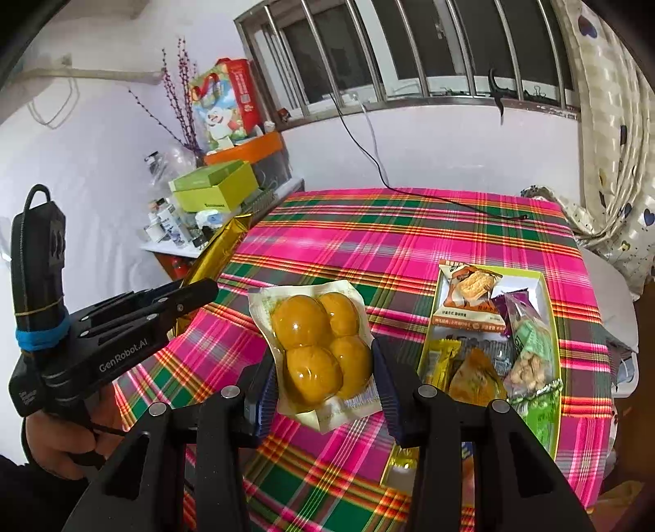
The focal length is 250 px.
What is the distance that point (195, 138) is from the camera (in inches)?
33.69

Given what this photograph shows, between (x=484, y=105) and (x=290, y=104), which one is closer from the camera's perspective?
(x=484, y=105)

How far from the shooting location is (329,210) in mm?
603

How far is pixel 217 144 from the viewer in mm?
740

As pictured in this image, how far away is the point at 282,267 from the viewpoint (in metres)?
0.471

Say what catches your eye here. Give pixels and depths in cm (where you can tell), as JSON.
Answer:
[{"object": "black cable", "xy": [446, 200]}, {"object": "gold snack bar", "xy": [221, 250], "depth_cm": 19.2}]

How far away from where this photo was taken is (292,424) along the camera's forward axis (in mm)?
243

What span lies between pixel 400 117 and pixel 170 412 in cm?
79.7

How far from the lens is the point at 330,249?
475mm

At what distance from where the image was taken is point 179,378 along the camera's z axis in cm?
33.3

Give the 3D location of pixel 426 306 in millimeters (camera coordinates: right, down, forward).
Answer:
(132, 38, 313)

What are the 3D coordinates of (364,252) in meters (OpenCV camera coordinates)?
(0.066, -0.046, 0.438)

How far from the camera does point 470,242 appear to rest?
0.379 meters

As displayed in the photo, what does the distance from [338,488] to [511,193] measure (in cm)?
80.2

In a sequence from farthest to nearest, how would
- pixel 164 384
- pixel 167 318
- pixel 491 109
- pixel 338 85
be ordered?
pixel 338 85
pixel 491 109
pixel 164 384
pixel 167 318

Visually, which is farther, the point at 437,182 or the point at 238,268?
the point at 437,182

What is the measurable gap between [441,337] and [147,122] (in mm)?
1431

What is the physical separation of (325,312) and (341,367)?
0.081 ft
